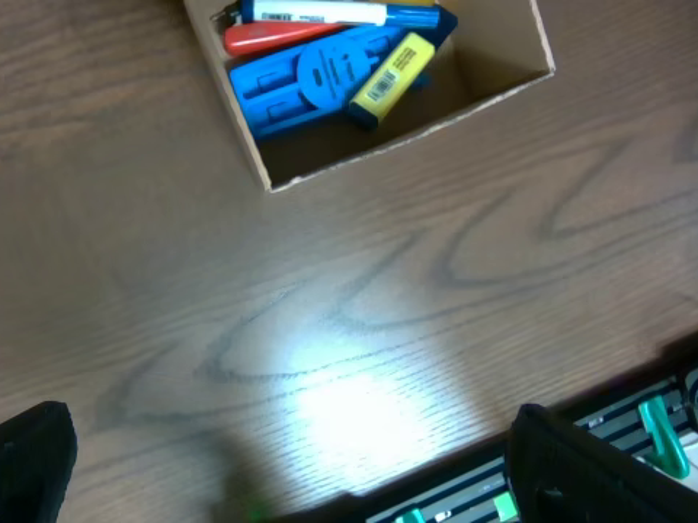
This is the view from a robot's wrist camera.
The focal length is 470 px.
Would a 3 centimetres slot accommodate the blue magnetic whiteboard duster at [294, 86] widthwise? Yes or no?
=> no
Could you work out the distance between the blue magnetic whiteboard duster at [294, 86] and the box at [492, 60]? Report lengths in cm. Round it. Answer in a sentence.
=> distance from the blue magnetic whiteboard duster at [294, 86] to the box at [492, 60] is roughly 14 centimetres
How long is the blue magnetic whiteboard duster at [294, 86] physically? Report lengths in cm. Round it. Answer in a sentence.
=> Taking its longest dimension, the blue magnetic whiteboard duster at [294, 86] measures about 12 centimetres.
